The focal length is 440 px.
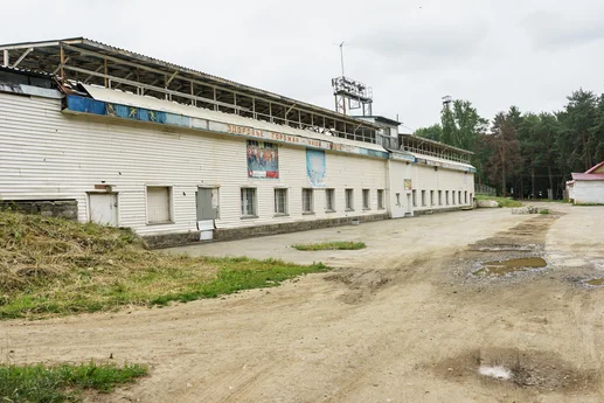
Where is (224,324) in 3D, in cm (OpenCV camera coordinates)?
(-110, 175, 629)

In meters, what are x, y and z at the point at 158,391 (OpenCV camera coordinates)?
(-1.30, 1.73, 3.99)

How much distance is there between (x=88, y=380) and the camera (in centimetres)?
392

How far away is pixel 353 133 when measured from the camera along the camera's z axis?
3491 centimetres

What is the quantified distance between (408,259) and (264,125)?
13.6 meters

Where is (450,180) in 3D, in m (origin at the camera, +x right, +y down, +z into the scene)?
(17.37, -2.46, 51.52)

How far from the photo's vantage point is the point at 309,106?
91.2 feet

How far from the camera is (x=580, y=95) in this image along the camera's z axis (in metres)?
70.2

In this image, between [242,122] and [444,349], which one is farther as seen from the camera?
[242,122]

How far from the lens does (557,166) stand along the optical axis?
254ft

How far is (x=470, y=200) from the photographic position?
192 feet

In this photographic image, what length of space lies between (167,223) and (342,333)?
13223 millimetres

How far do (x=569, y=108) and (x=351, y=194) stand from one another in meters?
58.0

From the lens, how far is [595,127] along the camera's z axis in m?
61.6

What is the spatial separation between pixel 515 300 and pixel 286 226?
56.1ft

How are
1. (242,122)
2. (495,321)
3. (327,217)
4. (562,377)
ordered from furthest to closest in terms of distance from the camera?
(327,217)
(242,122)
(495,321)
(562,377)

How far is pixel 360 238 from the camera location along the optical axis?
19085 millimetres

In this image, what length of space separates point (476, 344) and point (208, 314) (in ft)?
12.6

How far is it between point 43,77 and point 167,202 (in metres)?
6.23

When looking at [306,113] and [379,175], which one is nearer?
[306,113]

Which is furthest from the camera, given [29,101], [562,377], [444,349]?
[29,101]

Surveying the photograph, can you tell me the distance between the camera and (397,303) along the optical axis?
7.59 metres
